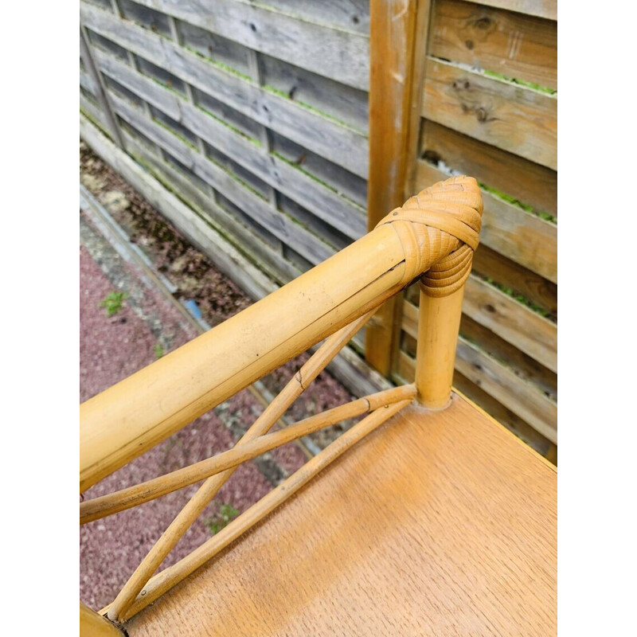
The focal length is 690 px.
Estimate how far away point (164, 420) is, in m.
0.34
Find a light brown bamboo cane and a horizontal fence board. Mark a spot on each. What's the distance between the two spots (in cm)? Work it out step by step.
Light brown bamboo cane: at (274, 326), depth ≈ 36.2 cm
Horizontal fence board: at (218, 251), depth ≈ 141.1 cm
Difference across the image ≈ 23.2 cm
Depth difference = 141.1 − 36.2 = 104.9 cm
Distance = √(difference across the image² + depth difference²) = √(23.2² + 104.9²) = 107.4 cm
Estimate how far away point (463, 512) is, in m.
0.50
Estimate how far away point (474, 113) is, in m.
0.63
